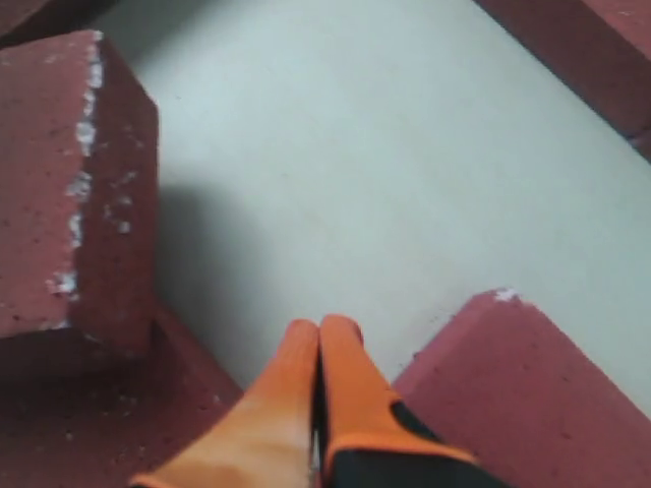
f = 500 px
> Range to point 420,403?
7.7 in from the camera.
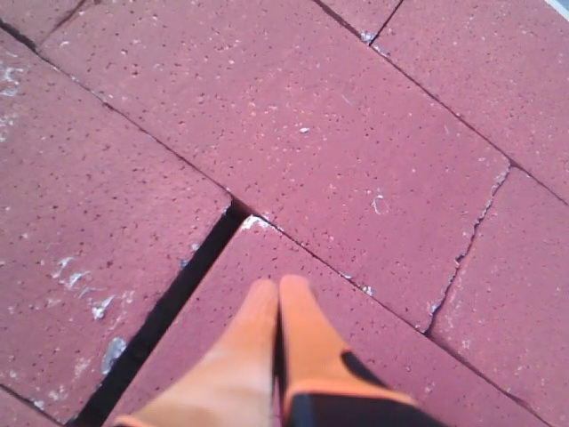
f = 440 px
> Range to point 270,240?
8.5 in from the camera.
